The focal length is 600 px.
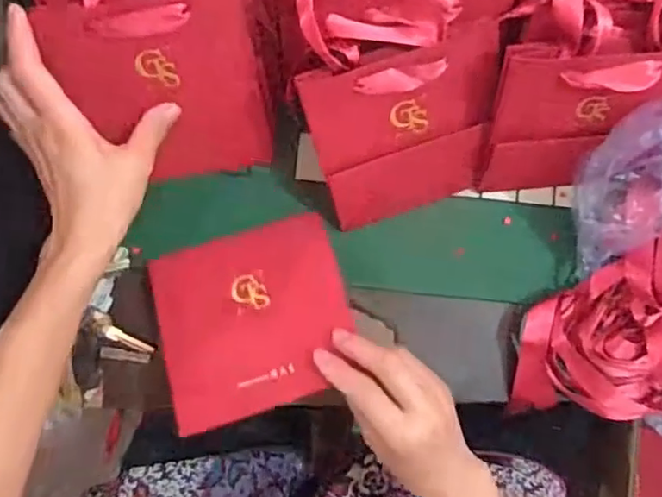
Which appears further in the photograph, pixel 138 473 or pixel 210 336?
pixel 138 473

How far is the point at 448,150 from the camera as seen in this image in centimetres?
44.9

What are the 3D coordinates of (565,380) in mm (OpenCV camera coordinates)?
(182, 103, 456)

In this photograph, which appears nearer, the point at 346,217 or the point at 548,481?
the point at 346,217

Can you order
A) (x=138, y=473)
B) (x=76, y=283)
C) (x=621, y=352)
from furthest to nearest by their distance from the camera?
(x=138, y=473) > (x=621, y=352) > (x=76, y=283)

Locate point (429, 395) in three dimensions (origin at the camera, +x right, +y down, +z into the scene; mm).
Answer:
(68, 101, 409)

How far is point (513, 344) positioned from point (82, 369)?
34.5cm

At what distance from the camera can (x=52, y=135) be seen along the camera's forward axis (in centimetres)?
40.2

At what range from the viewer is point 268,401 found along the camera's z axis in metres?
0.430

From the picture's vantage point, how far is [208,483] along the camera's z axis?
1.757 ft

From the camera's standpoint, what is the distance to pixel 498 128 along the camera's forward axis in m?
0.423

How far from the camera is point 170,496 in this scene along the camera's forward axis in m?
0.536

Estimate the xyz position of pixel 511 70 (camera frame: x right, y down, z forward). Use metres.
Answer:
(0.120, -0.119, 0.394)

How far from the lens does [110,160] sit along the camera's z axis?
41.1cm

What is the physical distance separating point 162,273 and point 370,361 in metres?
0.179

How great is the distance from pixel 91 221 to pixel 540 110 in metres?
0.315

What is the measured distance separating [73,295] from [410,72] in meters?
0.267

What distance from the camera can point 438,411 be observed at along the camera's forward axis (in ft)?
1.338

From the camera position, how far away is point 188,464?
542 mm

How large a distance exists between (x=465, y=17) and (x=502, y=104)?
0.063 meters

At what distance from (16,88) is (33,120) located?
21 millimetres

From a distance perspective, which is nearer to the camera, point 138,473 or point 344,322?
point 344,322

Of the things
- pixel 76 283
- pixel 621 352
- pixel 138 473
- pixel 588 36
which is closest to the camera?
pixel 588 36
